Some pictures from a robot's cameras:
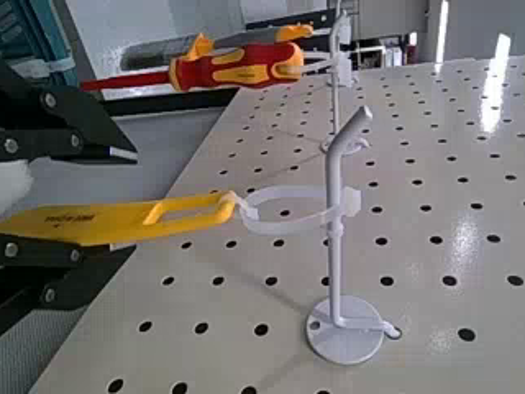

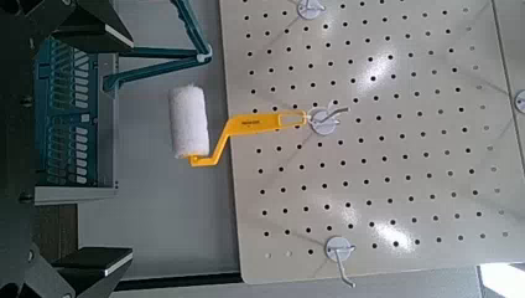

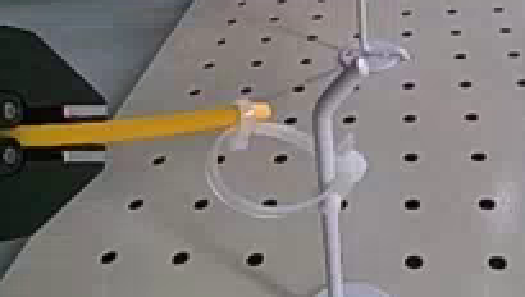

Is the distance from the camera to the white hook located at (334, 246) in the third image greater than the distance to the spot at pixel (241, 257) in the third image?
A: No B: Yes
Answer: A: No
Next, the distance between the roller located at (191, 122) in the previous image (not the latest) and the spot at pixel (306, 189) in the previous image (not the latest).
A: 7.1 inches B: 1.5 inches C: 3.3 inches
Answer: A: 7.1 inches
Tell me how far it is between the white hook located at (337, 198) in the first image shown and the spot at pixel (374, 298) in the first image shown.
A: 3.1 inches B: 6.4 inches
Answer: A: 3.1 inches
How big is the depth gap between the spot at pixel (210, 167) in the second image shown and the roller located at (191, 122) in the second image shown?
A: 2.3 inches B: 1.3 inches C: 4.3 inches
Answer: C: 4.3 inches
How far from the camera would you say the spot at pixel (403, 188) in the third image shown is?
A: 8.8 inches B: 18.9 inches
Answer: A: 8.8 inches
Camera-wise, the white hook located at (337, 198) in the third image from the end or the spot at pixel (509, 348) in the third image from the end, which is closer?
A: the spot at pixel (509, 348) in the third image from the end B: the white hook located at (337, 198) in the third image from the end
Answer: B: the white hook located at (337, 198) in the third image from the end
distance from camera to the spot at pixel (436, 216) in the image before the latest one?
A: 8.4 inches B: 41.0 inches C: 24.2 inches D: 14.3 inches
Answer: D: 14.3 inches
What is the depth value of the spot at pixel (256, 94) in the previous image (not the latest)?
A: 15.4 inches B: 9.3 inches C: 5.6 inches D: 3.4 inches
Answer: A: 15.4 inches
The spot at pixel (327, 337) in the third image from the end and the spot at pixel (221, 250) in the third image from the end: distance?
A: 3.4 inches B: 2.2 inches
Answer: A: 3.4 inches
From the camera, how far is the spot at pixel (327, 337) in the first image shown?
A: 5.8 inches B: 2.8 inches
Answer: A: 5.8 inches
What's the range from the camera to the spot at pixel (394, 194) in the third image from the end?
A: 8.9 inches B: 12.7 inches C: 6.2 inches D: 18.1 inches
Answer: A: 8.9 inches
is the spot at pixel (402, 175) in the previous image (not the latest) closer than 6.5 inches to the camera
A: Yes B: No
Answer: B: No
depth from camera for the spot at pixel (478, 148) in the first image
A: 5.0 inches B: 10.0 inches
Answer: B: 10.0 inches
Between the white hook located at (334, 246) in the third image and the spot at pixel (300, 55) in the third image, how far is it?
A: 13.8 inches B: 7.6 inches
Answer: B: 7.6 inches
